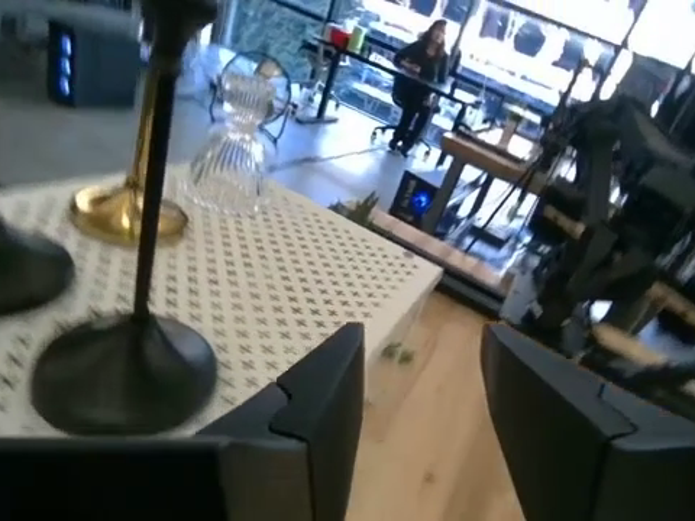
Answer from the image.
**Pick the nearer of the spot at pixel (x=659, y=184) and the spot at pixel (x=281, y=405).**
The spot at pixel (x=281, y=405), it seems.

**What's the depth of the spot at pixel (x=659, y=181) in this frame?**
I'd estimate 386mm.

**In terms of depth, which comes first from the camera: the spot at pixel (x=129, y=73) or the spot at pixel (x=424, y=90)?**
Going with the spot at pixel (x=129, y=73).

